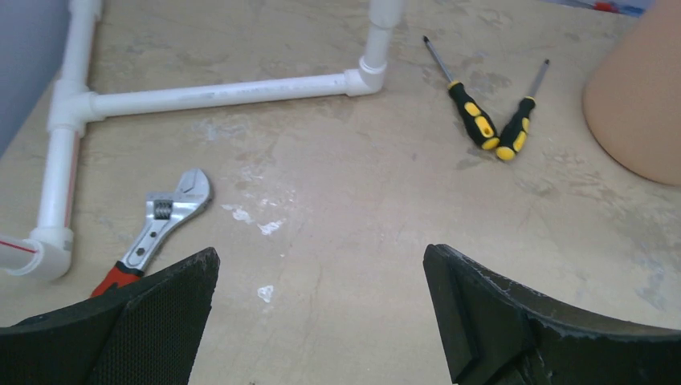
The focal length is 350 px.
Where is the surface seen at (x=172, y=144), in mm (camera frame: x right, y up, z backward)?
(-208, 59, -415)

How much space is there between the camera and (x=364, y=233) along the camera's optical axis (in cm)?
38.5

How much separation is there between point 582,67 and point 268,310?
54.3 centimetres

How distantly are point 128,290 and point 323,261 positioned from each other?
11.12 inches

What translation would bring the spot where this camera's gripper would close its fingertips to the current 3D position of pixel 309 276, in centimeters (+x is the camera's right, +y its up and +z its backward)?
(-3.0, -6.2, -21.6)

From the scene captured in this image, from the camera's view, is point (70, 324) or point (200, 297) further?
point (200, 297)

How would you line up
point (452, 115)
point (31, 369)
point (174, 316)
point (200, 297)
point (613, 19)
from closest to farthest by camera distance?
point (31, 369), point (174, 316), point (200, 297), point (452, 115), point (613, 19)

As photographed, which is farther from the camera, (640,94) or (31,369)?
(640,94)

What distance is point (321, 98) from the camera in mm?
454

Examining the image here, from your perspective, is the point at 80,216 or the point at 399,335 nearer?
the point at 399,335

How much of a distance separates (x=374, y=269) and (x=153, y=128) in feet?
1.033

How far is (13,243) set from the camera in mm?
287

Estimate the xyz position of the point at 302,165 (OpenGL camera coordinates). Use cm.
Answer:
(-5.1, 3.4, -41.4)

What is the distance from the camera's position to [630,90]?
0.384m

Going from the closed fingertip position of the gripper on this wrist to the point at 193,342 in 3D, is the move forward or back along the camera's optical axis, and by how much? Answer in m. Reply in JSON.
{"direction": "back", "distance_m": 0.029}

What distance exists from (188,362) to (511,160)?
0.424 meters

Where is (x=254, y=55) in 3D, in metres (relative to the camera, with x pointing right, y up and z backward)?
(-0.124, 0.190, -0.475)

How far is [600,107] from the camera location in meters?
0.429

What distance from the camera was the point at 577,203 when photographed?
41.5 cm

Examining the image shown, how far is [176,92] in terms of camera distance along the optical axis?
16.11 inches

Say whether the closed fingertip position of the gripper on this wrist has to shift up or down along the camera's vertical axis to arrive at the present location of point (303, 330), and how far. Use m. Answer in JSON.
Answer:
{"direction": "down", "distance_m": 0.112}

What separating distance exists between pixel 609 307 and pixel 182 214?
46.9 cm

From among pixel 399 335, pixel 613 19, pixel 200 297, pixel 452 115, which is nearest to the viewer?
pixel 200 297

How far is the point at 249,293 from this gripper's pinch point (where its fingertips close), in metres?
0.238

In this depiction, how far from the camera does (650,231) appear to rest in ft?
1.330

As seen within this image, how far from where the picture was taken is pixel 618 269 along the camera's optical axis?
1.263ft

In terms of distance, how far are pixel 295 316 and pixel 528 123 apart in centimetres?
36.2
